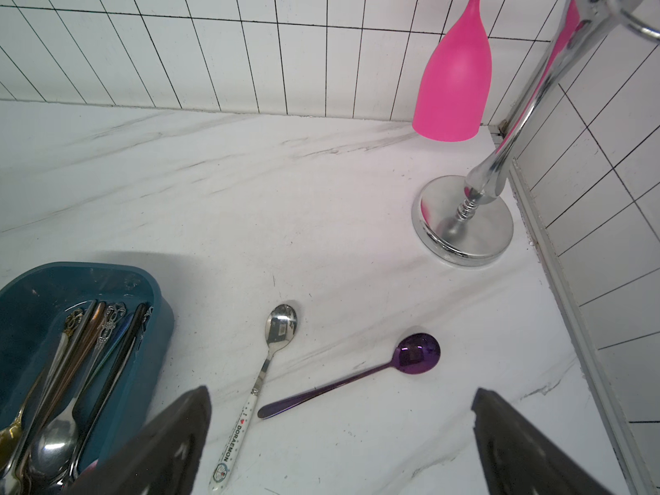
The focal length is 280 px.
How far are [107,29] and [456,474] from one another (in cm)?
75.5

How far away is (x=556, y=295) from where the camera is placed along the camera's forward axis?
38.4 centimetres

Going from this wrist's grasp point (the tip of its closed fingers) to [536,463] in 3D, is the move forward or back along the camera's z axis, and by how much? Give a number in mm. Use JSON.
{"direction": "back", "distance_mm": 28}

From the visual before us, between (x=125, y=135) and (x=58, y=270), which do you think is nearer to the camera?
(x=58, y=270)

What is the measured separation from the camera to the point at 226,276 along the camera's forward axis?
14.62 inches

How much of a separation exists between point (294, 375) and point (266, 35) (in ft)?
1.61

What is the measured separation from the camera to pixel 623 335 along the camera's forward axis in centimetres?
33.3

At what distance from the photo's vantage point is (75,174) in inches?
18.01

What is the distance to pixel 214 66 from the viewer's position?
0.50m

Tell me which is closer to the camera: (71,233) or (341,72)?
(71,233)

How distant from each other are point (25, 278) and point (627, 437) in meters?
0.69

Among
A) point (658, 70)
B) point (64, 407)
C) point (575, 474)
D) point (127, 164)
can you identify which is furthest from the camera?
point (127, 164)

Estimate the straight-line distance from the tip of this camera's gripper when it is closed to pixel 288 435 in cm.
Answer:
23.5

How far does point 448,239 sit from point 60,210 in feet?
1.86

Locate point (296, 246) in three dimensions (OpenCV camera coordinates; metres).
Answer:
(-0.047, -0.002, 0.398)

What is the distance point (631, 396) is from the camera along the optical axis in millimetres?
318

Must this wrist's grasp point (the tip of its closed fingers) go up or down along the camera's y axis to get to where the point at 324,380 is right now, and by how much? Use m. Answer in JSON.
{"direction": "down", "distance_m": 0.088}

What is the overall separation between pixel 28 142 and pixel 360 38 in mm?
588

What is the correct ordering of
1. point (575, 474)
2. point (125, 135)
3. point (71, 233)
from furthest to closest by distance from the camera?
1. point (125, 135)
2. point (71, 233)
3. point (575, 474)

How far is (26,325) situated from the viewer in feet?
1.01

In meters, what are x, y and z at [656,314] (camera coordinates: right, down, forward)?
(0.374, 0.072, 0.302)

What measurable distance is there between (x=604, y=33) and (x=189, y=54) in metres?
0.56

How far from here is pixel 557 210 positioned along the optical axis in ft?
1.45

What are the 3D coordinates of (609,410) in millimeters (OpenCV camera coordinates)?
(340, 185, 323)

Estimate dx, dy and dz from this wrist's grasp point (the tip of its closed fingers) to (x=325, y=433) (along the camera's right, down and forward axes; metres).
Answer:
(-0.009, 0.129, 0.191)

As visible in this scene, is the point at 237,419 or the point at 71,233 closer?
the point at 237,419

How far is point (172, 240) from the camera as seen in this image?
39.9 cm
